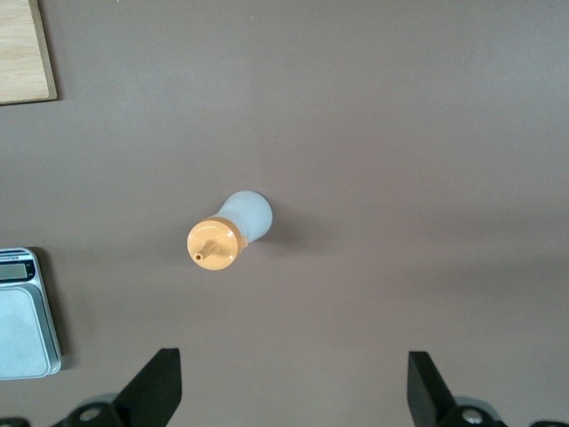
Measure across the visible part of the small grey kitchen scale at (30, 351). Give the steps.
Actual size ≈ 19.3 cm
Edge pixels: (30, 251), (30, 377)
Size in pixels = 377 - 251 = 126 px
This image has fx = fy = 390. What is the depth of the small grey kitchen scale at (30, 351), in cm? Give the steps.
Depth = focal length * actual size / size in pixels = 390 * 19.3 / 126 = 59.7 cm
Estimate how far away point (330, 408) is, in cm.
60.8
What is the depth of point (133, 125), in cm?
52.8
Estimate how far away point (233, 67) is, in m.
0.507
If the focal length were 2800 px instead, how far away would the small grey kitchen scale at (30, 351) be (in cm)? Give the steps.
Depth = focal length * actual size / size in pixels = 2800 * 19.3 / 126 = 428.9 cm
